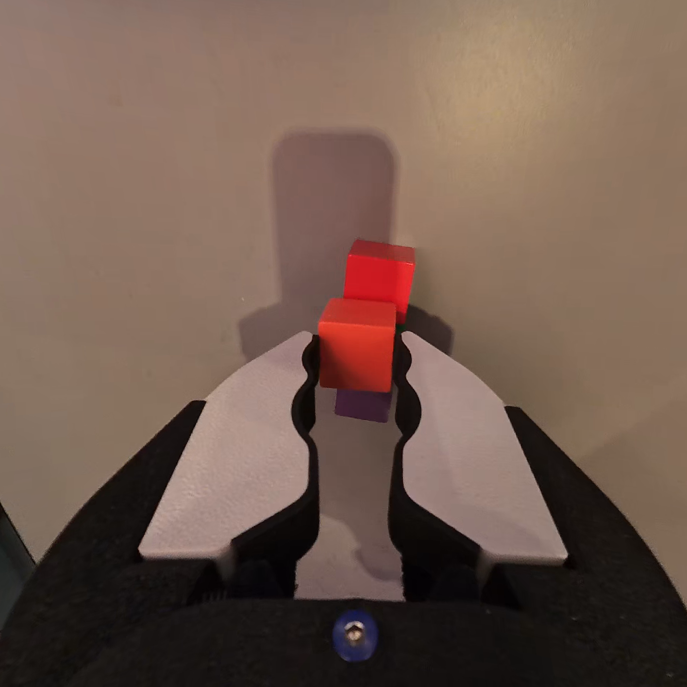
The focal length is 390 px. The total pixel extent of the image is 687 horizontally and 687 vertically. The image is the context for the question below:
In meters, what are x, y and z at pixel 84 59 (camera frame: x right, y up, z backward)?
(-0.095, 0.105, -0.156)

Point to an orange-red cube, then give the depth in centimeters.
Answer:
(357, 343), 12.8 centimeters

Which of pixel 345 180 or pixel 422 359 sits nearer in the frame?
pixel 422 359

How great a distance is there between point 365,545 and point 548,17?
27.5 centimetres

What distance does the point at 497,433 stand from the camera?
0.08m

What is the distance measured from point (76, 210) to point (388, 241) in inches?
5.46

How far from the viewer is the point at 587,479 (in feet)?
0.24

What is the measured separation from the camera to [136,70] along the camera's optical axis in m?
0.15

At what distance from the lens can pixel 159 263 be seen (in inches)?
7.38

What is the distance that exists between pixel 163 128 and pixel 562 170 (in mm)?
154

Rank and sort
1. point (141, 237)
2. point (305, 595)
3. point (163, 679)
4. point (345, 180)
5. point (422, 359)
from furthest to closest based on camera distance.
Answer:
point (305, 595), point (141, 237), point (345, 180), point (422, 359), point (163, 679)

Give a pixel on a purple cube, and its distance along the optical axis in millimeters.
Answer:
[361,405], 169 millimeters

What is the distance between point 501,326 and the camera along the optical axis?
17.5 cm

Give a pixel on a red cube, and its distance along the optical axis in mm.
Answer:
[377,278], 147 mm

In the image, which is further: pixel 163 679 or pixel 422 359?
pixel 422 359

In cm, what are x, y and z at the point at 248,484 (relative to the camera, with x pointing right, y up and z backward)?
(-1.7, -2.7, -7.3)

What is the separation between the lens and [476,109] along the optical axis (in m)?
0.14

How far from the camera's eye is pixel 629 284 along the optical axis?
15.8cm

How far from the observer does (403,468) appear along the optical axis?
0.08 meters

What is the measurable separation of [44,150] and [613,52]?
0.22 meters
